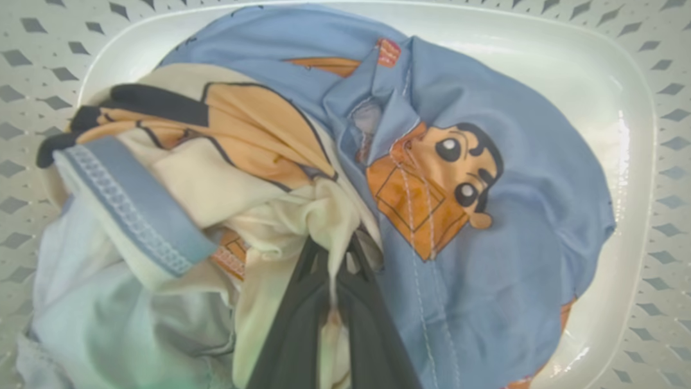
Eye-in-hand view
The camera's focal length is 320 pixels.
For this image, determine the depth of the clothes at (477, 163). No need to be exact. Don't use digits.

Ninety-six millimetres

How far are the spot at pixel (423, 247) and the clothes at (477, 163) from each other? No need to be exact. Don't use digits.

Thirty millimetres

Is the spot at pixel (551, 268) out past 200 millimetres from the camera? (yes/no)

No

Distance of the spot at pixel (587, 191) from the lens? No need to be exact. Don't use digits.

Ninety-nine millimetres

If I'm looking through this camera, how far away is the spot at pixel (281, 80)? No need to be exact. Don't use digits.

Ninety-six millimetres

